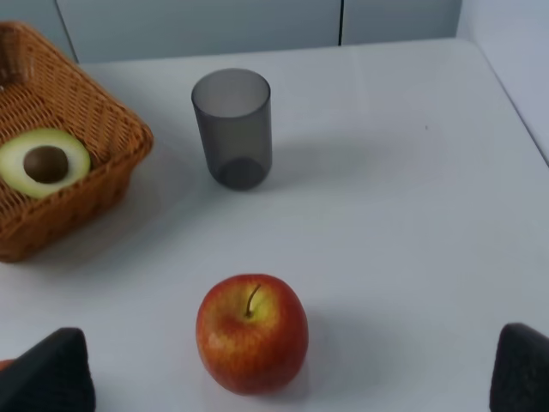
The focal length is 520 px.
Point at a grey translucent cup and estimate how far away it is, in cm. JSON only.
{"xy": [232, 98], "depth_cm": 49.7}
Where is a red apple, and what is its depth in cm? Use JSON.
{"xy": [252, 330], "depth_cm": 33.6}
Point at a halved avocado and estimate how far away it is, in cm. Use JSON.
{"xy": [33, 154], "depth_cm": 46.2}
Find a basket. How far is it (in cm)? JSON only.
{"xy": [46, 92], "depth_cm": 58.3}
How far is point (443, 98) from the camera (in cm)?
58.7
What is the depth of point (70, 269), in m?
0.458
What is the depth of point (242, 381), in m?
0.337
